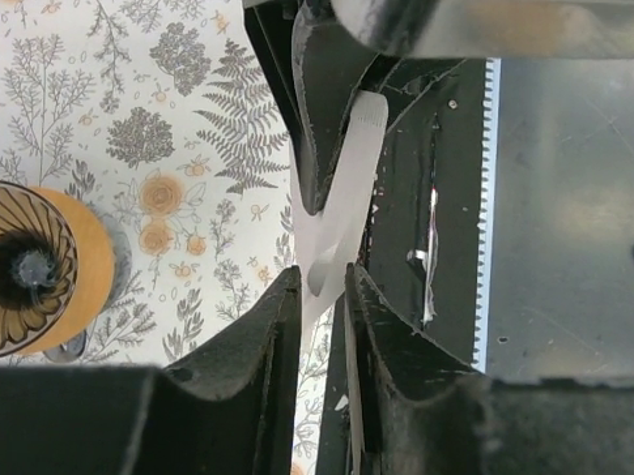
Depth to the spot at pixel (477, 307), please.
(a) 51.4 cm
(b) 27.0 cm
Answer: a
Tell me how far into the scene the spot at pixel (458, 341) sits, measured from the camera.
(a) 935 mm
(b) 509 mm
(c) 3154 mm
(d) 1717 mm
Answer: b
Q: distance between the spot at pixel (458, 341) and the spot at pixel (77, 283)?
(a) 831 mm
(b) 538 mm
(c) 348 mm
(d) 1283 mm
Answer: c
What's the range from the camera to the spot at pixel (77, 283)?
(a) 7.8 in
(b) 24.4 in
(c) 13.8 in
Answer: c
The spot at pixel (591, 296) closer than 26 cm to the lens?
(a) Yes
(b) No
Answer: b
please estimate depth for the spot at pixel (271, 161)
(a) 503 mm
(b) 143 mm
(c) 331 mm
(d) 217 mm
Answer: a
